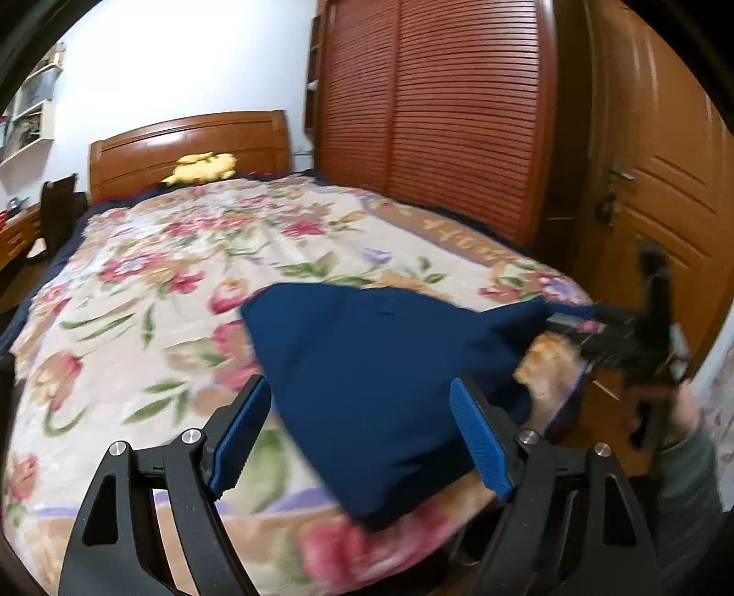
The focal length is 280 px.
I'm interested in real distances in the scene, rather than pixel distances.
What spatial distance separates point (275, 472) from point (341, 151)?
60.29 inches

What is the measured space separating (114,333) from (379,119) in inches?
48.98

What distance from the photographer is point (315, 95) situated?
1.352 metres

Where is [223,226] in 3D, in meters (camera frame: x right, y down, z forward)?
(-0.431, -0.260, 0.812)

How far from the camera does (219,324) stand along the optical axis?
0.415 metres

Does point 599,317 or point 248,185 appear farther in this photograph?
point 248,185

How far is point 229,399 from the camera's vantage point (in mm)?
299

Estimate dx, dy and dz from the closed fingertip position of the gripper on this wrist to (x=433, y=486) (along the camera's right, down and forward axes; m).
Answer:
(0.058, 0.101, 0.048)

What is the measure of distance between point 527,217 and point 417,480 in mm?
777

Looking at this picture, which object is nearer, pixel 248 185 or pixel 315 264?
pixel 315 264

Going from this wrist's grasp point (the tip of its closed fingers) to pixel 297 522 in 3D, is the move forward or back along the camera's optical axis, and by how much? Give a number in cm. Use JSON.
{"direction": "forward", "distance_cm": 4.6}

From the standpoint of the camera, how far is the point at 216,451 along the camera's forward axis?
0.069 m

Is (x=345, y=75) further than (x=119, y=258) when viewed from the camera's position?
Yes

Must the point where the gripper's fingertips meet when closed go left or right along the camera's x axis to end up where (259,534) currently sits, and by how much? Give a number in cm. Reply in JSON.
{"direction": "left", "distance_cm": 7.7}

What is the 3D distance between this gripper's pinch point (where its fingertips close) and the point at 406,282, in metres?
0.429

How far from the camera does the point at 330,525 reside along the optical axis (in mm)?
178

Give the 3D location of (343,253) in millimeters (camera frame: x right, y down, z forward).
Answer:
(-32, -123, 633)

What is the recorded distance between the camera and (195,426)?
0.259 metres

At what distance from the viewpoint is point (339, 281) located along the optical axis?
0.536 metres

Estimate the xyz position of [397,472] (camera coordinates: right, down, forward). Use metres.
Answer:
(0.028, 0.112, 0.169)

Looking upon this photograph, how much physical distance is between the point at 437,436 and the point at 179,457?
166 millimetres

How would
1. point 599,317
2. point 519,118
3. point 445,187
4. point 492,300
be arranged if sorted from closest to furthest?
point 599,317 < point 492,300 < point 519,118 < point 445,187

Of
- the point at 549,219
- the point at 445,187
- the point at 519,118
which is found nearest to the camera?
the point at 519,118

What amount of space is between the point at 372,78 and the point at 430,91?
1.314 feet

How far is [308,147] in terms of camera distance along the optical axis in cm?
187.6

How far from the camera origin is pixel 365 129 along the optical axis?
3.819ft

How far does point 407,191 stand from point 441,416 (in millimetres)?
1041
